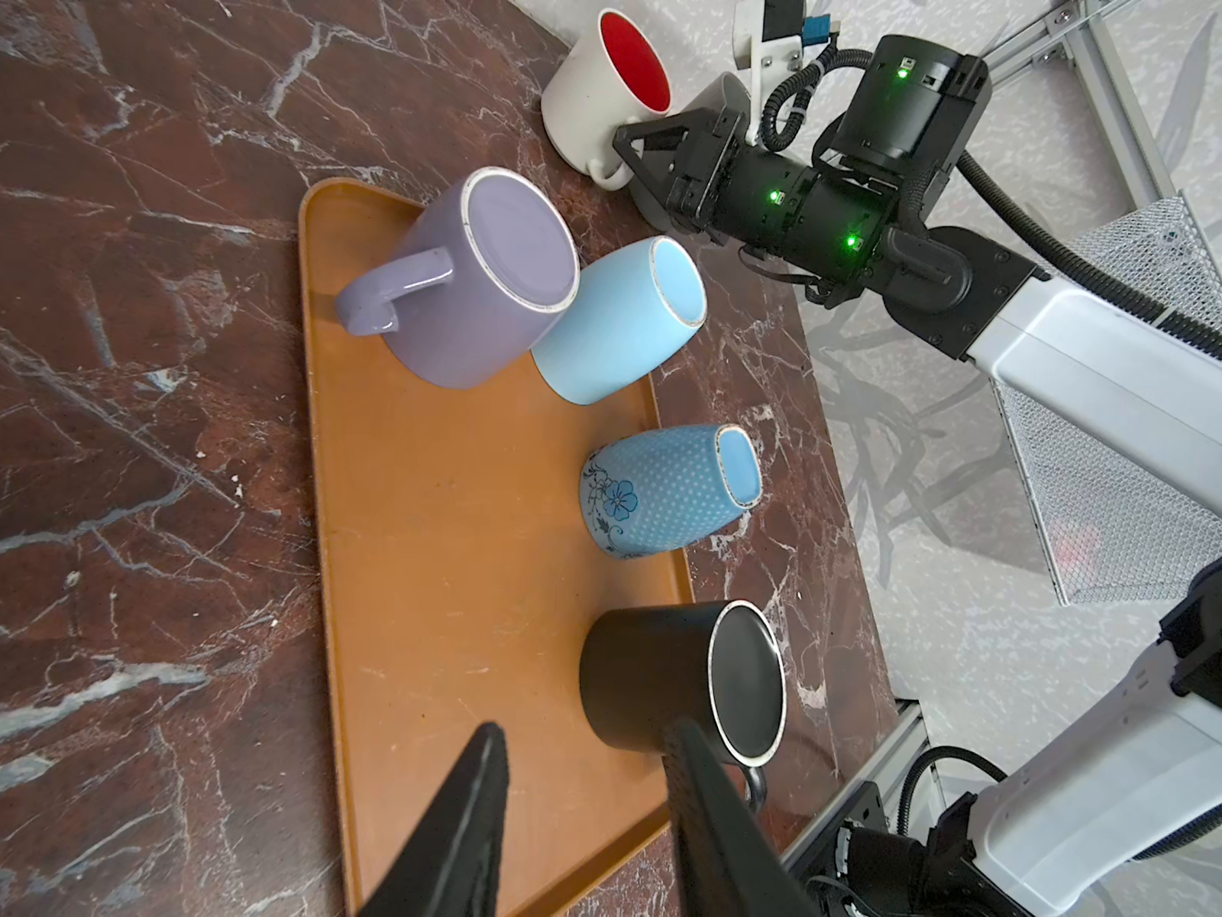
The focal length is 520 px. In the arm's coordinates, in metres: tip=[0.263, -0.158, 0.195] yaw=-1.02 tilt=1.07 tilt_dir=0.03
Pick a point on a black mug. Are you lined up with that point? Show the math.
Black mug: pixel (682, 682)
Where the gripper would land if it went straight down: (288, 717)
Offset right in the picture: about 0.166 m
Offset up in the picture: about 0.012 m
Picture right, in the arm's axes = (cos(yaw), sin(yaw)) = (cos(-1.02), sin(-1.02)) = (0.523, -0.852)
Picture up, in the arm's axes = (-sin(yaw), cos(yaw)) = (0.852, 0.523)
Move = offset right * picture right + offset up * picture up = 0.166 * (0.523, -0.852) + 0.012 * (0.852, 0.523) = (0.097, -0.135) m
Target = tip + move = (0.263, -0.158) + (0.097, -0.135) = (0.360, -0.293) m
Distance to move = sqrt(0.097^2 + (-0.135)^2) = 0.166 m
Lined up (within 0.02 m)? 0.166 >= 0.02, so no
